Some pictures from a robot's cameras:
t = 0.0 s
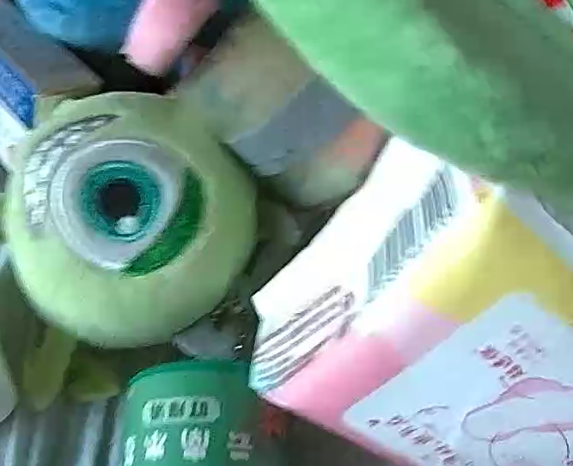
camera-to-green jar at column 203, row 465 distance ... 3.6 in.
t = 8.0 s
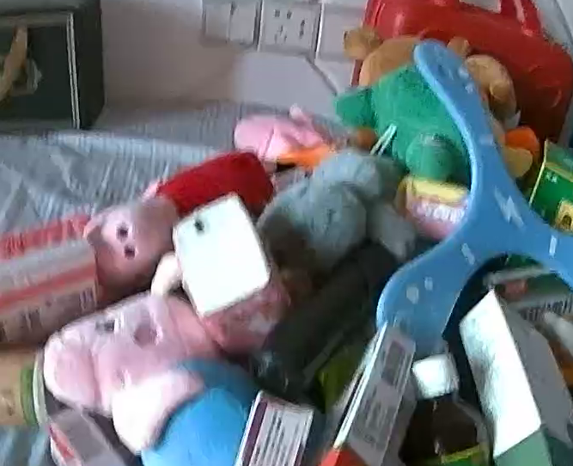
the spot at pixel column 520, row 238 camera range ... 14.8 in.
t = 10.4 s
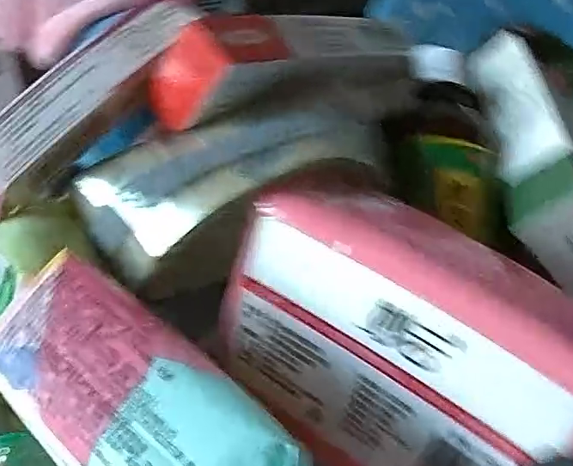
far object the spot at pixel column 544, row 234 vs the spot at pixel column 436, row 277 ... The spot at pixel column 544, row 234.
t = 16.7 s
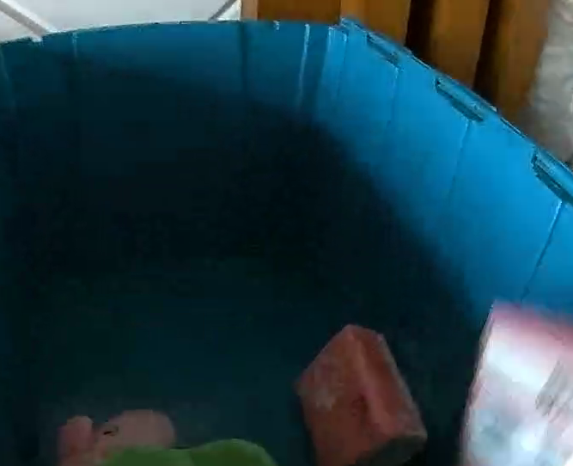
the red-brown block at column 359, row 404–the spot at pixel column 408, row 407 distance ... 1.6 in.
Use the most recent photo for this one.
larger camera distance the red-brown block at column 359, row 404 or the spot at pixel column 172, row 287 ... The spot at pixel column 172, row 287.
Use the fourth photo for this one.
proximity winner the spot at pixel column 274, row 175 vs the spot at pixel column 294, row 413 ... The spot at pixel column 294, row 413.
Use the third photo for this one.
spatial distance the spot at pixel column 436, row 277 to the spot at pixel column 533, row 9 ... 10.1 in.
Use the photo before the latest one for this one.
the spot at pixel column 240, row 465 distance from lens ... 3.9 in.
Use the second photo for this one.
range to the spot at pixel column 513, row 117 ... 21.1 in.
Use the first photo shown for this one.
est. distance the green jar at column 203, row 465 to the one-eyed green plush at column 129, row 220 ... 2.1 in.
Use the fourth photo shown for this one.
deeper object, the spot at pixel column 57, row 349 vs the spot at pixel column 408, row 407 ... The spot at pixel column 57, row 349.
